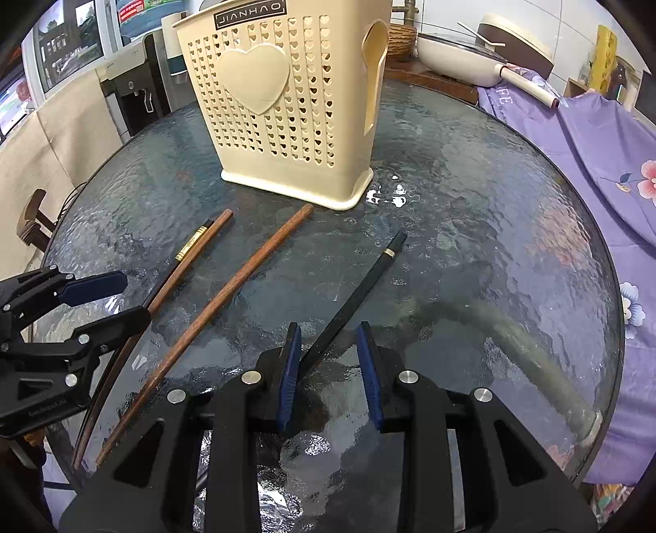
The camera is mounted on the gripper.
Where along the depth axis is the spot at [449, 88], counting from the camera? 49.9 cm.
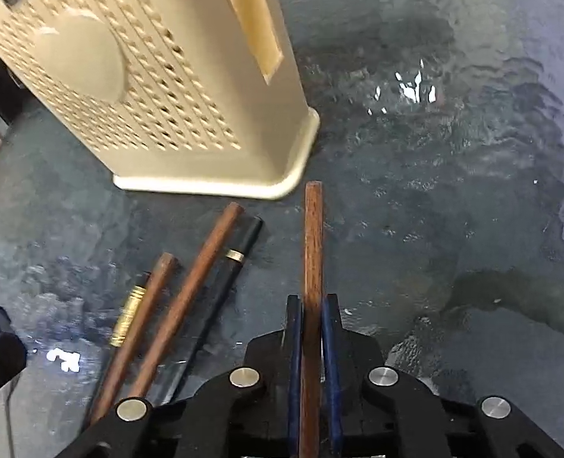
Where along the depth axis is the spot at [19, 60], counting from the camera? 13.2 cm.
